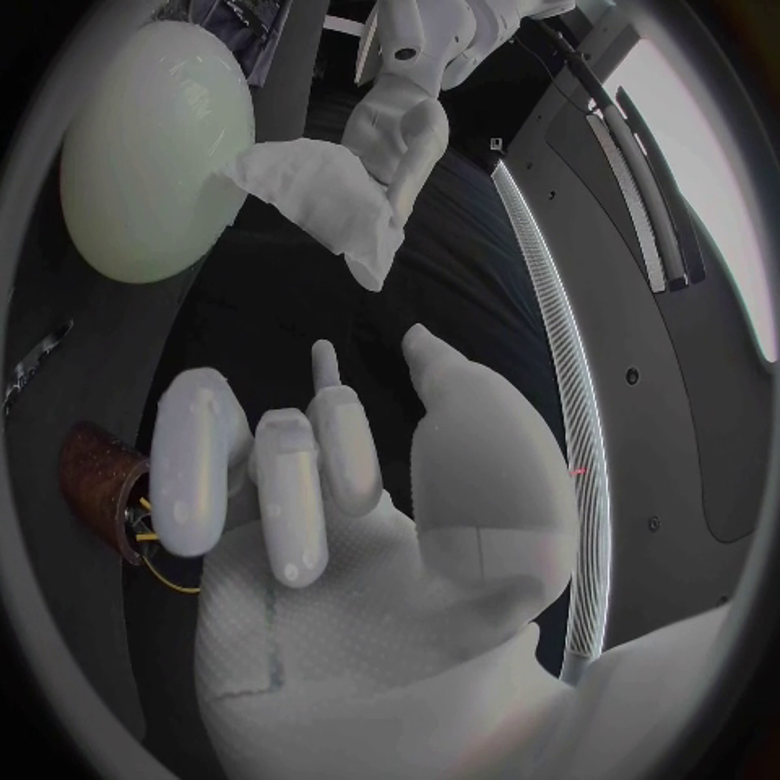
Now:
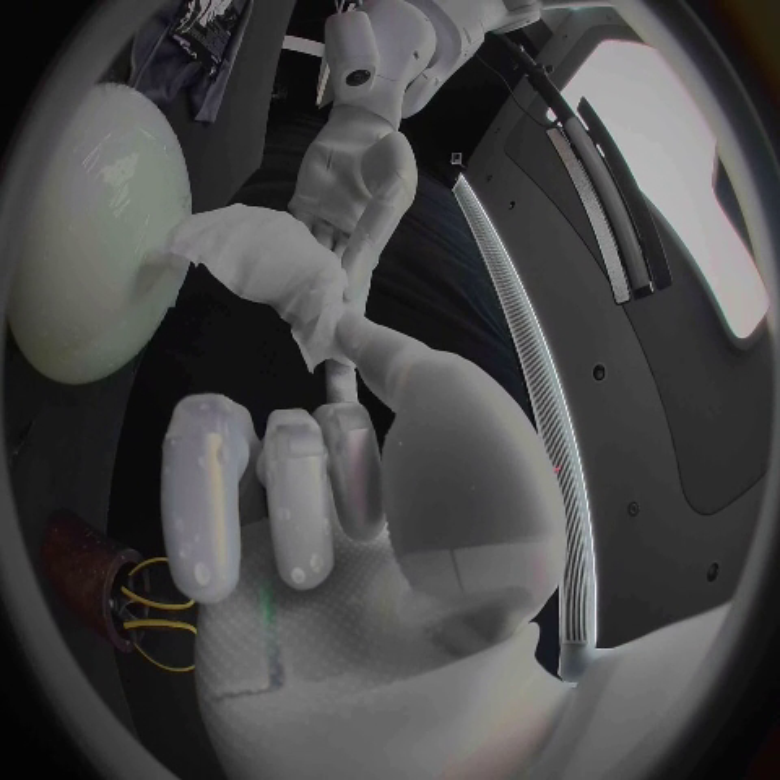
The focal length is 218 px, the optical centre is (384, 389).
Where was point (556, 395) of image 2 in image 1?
[587, 395]
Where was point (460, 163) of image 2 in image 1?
[500, 149]
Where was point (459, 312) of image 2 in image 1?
[493, 297]
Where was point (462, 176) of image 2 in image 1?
[501, 162]
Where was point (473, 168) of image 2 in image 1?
[513, 155]
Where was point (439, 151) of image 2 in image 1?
[480, 138]
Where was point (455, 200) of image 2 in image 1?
[494, 187]
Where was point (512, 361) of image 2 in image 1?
[545, 354]
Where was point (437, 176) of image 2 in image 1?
[478, 162]
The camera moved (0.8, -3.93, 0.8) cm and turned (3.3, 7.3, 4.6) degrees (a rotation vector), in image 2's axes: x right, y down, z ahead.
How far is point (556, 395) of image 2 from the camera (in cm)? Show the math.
Same point in image 1: (587, 395)
Lens distortion: too large to triangulate
Depth by eye ~ 118.4 cm
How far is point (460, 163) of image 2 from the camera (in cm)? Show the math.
Same point in image 1: (500, 149)
Lens distortion: too large to triangulate
Depth by eye ~ 203.7 cm
